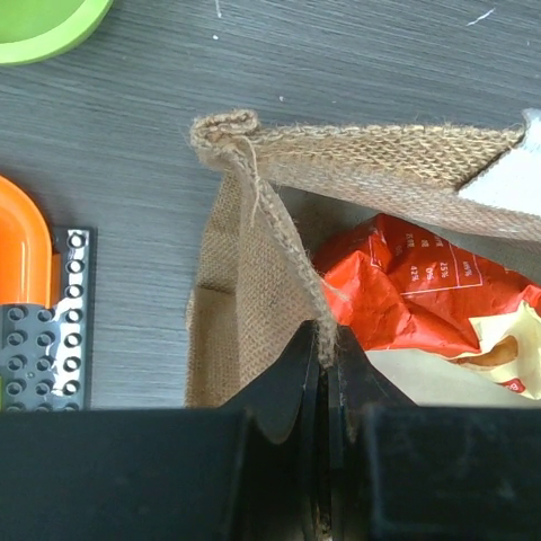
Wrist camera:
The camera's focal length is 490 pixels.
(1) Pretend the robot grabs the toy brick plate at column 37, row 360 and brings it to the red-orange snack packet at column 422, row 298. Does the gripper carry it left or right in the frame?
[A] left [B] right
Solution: B
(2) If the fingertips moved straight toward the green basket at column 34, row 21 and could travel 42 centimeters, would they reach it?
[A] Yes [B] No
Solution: A
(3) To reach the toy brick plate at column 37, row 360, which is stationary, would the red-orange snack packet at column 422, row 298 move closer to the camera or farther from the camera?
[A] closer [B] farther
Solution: B
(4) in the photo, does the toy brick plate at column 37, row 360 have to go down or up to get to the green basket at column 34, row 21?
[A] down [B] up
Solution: B
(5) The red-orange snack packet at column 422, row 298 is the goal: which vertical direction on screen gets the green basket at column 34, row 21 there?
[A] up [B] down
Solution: B
